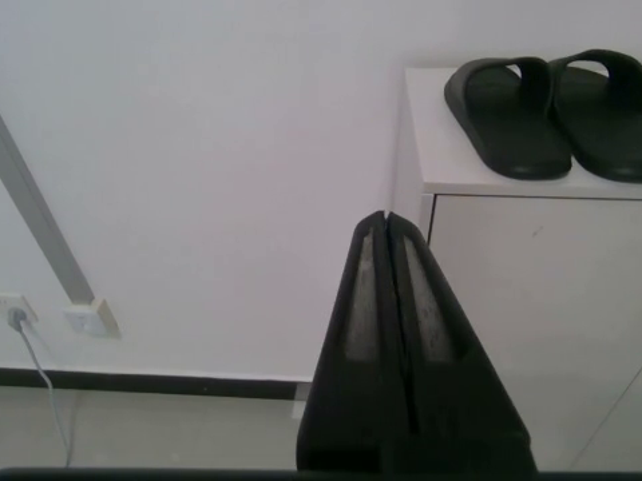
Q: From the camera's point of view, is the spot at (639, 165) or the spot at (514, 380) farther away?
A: The spot at (514, 380), I'd say.
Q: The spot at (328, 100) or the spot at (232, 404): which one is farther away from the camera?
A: I think the spot at (232, 404).
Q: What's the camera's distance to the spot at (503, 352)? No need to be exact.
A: It's about 351 mm away.
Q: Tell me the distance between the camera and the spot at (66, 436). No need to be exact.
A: It's roughly 786 mm from the lens.
